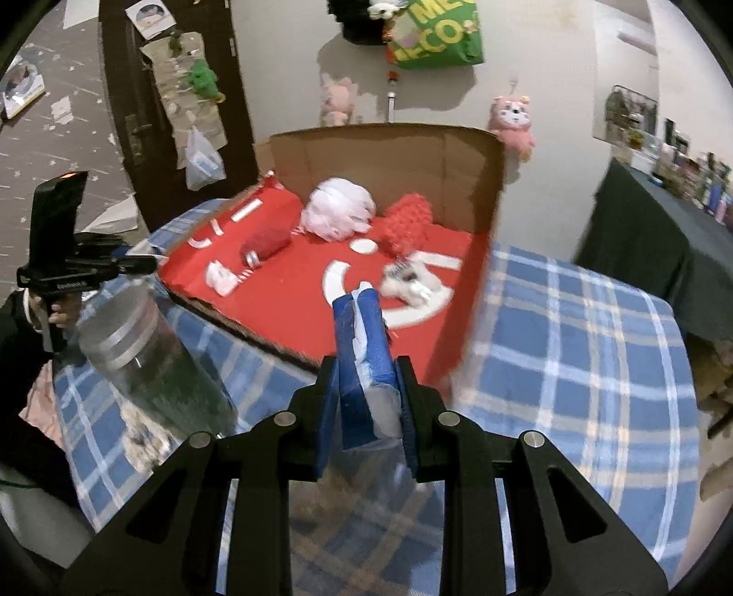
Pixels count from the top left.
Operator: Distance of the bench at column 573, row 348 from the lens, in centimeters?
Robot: 20.3cm
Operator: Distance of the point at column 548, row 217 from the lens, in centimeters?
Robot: 99.7cm
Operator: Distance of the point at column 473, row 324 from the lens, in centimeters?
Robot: 15.2cm
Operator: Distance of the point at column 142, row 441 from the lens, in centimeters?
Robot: 15.9cm
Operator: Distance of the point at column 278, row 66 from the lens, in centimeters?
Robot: 108.6cm
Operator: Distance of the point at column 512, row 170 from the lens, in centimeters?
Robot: 96.3cm
